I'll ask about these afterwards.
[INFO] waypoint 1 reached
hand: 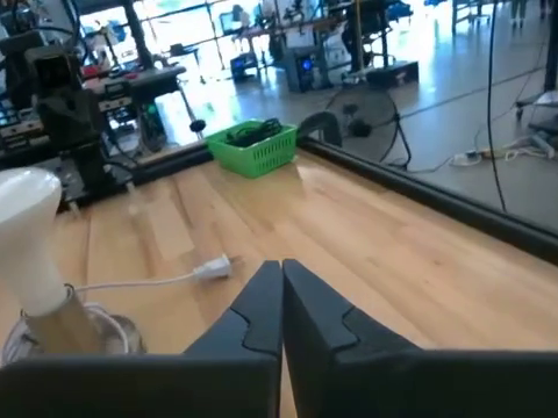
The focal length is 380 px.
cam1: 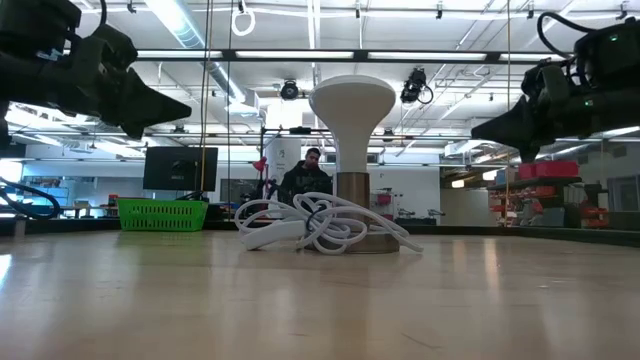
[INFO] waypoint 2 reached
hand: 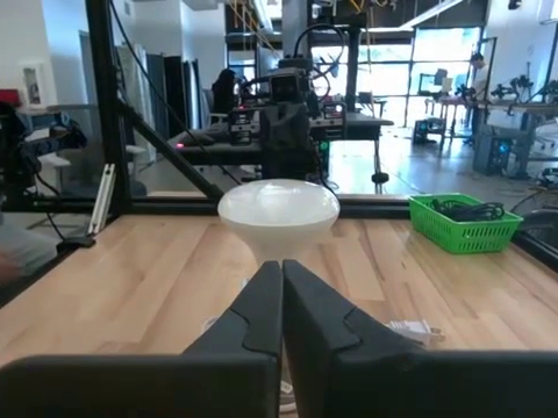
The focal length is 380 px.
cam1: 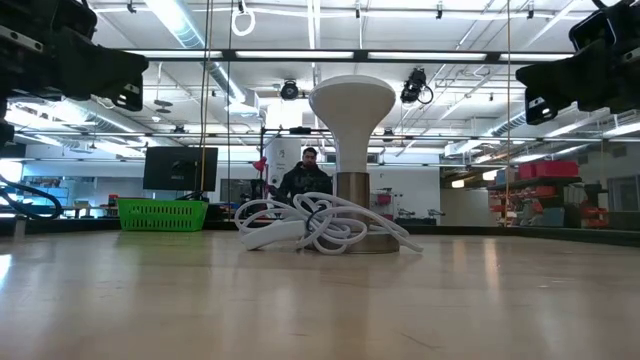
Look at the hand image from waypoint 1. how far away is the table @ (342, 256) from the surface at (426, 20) 592 centimetres
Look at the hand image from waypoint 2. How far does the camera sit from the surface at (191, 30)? 517 centimetres
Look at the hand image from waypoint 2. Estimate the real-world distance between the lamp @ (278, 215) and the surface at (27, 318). 35 centimetres
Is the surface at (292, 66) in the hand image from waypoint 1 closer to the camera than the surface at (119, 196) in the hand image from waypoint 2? No
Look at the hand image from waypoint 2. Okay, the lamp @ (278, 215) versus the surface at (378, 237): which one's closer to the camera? The lamp @ (278, 215)
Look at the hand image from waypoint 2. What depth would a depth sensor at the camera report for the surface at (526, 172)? 446 centimetres
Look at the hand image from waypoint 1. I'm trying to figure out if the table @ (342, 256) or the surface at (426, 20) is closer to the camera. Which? The table @ (342, 256)
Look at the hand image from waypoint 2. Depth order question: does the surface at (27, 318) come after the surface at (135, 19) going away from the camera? No
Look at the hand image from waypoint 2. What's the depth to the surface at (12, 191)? 77 centimetres
